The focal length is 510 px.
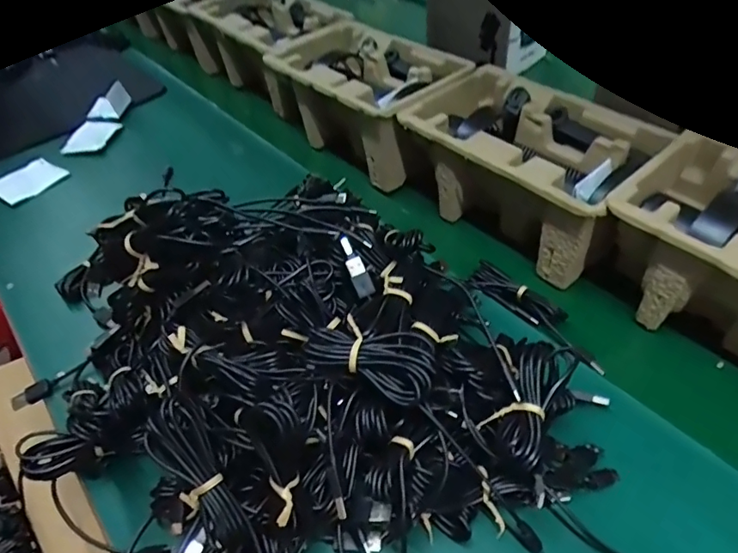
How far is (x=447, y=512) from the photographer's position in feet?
1.032

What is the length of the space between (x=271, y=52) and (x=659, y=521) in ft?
1.967

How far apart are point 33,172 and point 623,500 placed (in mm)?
718

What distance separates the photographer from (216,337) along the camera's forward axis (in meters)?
0.373

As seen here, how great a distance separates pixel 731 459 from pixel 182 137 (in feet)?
2.667

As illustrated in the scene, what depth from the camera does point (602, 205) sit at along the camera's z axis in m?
0.394

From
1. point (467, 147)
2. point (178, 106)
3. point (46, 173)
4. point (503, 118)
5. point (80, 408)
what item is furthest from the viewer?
point (178, 106)

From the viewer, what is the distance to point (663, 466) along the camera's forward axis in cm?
35.3

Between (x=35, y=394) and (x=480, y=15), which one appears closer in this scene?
(x=35, y=394)

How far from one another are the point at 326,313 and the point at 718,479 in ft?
0.937

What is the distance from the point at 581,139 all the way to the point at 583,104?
0.034 meters

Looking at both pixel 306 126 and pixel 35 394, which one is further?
pixel 306 126

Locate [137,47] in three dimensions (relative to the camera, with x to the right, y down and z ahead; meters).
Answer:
(-0.469, -0.465, 1.039)

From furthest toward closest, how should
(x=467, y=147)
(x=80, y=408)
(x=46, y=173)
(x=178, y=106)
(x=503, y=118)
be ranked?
(x=178, y=106) > (x=46, y=173) > (x=503, y=118) > (x=467, y=147) > (x=80, y=408)

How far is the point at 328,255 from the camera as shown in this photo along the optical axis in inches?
16.63

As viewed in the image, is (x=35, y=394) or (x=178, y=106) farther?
(x=178, y=106)

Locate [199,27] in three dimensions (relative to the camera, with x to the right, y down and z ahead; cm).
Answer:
(-25.3, -37.3, 76.5)

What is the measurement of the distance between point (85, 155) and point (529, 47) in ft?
2.168

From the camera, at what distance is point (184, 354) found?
0.332 m

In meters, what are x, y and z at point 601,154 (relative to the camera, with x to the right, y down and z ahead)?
(0.208, -0.109, 0.458)

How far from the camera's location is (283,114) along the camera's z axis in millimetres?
711

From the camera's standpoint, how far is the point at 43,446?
1.166ft

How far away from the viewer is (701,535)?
0.320 metres
